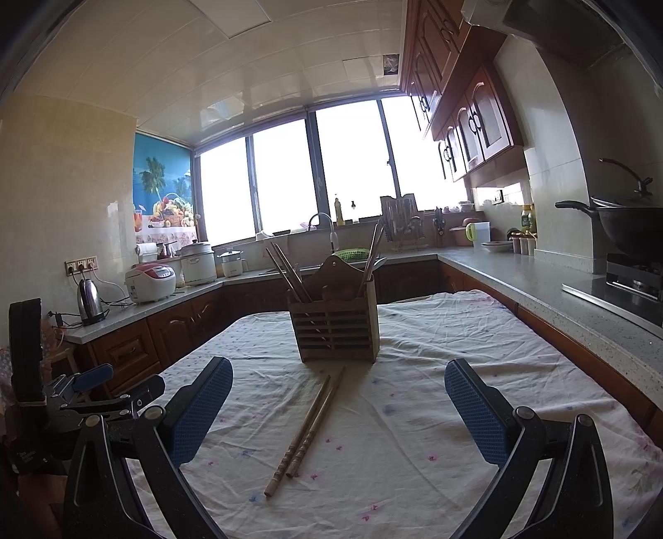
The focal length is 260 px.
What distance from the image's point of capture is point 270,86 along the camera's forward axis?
57.82 inches

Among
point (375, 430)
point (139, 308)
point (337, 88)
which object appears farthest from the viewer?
point (337, 88)

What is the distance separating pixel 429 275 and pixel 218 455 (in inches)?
51.91

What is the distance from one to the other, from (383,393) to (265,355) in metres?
0.25

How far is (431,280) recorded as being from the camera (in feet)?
4.40

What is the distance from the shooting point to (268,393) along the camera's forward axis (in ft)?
1.12

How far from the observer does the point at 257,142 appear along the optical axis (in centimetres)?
202.5

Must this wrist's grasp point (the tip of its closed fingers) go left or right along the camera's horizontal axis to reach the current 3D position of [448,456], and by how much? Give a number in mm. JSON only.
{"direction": "right", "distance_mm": 103}

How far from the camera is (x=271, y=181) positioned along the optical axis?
208.9 centimetres

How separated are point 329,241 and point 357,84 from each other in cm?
135.3

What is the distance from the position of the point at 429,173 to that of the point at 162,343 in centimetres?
220.0

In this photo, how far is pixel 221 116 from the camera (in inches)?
68.17

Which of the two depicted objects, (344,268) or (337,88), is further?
(337,88)

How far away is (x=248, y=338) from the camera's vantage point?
0.56 metres

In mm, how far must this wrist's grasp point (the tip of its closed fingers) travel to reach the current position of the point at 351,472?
149

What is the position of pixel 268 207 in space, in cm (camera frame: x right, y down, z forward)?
(-60.5, -67.6, 213.9)

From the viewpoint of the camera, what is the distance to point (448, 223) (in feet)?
5.66

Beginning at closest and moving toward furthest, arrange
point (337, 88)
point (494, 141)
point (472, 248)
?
point (494, 141) → point (472, 248) → point (337, 88)

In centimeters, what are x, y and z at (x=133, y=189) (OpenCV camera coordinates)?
(-155.9, -72.1, 139.0)

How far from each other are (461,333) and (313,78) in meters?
1.97

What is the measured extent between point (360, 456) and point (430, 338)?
284 millimetres

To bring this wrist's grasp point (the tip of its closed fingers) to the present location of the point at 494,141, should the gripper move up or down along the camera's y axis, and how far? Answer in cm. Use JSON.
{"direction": "up", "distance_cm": 64.1}

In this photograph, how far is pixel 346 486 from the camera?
0.17m

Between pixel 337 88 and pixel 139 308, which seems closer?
pixel 139 308

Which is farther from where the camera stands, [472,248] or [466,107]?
[472,248]

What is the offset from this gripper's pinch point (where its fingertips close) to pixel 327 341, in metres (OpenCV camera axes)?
(-0.015, 0.059, 0.289)

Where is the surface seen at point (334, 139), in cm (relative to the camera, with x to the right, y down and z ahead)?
(-1.6, -123.3, 192.8)
